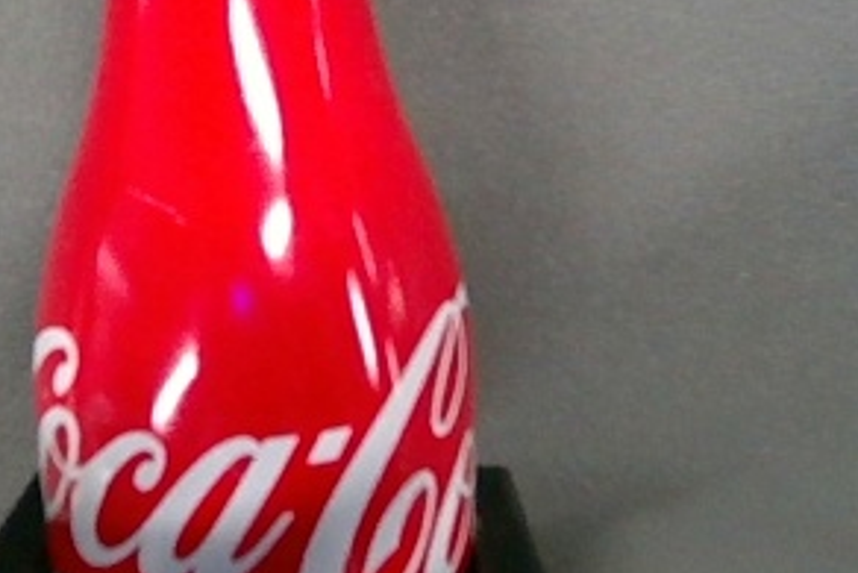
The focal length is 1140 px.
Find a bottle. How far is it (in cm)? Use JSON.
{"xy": [254, 368], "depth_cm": 11.0}
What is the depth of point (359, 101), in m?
0.12
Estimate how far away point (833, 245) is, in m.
0.16
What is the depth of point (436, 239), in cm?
12.3
